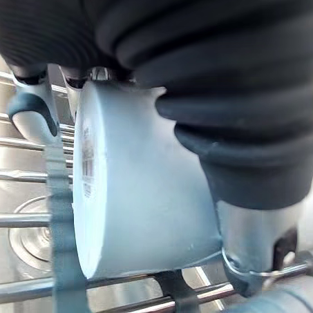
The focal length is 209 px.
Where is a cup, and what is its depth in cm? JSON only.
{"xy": [136, 188], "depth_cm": 7.7}
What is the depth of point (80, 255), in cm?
9.8
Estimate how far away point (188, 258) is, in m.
0.088
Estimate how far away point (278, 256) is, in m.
0.078
